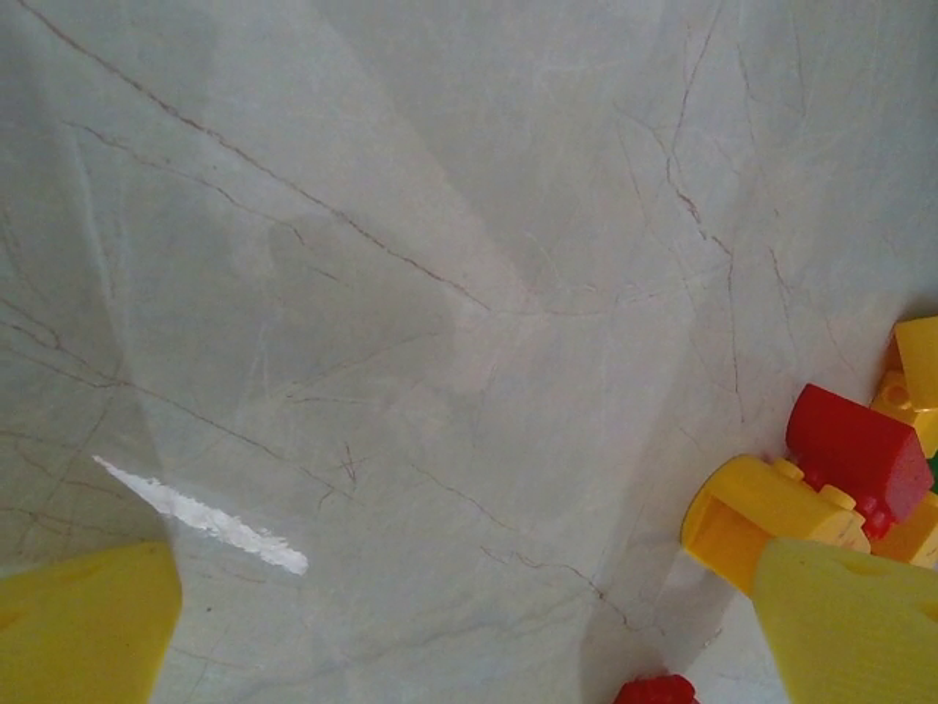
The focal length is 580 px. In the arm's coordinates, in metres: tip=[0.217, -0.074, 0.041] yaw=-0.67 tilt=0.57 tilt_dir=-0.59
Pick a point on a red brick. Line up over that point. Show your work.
Red brick: at (858, 448)
Going straight down, the gripper lands at: (391, 486)
Error right in the image ≈ 0.142 m
Error up in the image ≈ -0.026 m, after correcting for the viewing angle (in raw pixels, the point is above the landing spot)
Image right, in the arm's axes = (cos(yaw), sin(yaw)) = (cos(-0.67), sin(-0.67)) = (0.784, -0.621)
Image up, in the arm's axes = (-sin(yaw), cos(yaw)) = (0.621, 0.784)
Move = error right × image right + error up × image up = 0.142 × (0.784, -0.621) + (-0.026) × (0.621, 0.784) = (0.095, -0.109) m
Goal = tip + move = (0.217, -0.074) + (0.095, -0.109) = (0.312, -0.183) m
Distance to move = √(0.095² + (-0.109)²) = 0.145 m
Lined up before moving (within 0.02 m)? 0.145 ≥ 0.02, so no
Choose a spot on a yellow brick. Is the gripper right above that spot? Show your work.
Yellow brick: at (748, 514)
Going straight down, the gripper lands at: (391, 486)
Error right in the image ≈ 0.103 m
Error up in the image ≈ -0.040 m
Image right, in the arm's axes = (cos(yaw), sin(yaw)) = (cos(-0.67), sin(-0.67)) = (0.784, -0.621)
Image up, in the arm's axes = (-sin(yaw), cos(yaw)) = (0.621, 0.784)
Move = error right × image right + error up × image up = 0.103 × (0.784, -0.621) + (-0.040) × (0.621, 0.784) = (0.056, -0.095) m
Goal = tip + move = (0.217, -0.074) + (0.056, -0.095) = (0.273, -0.169) m
Distance to move = √(0.056² + (-0.095)²) = 0.110 m
Lined up (within 0.02 m)? 0.110 ≥ 0.02, so no
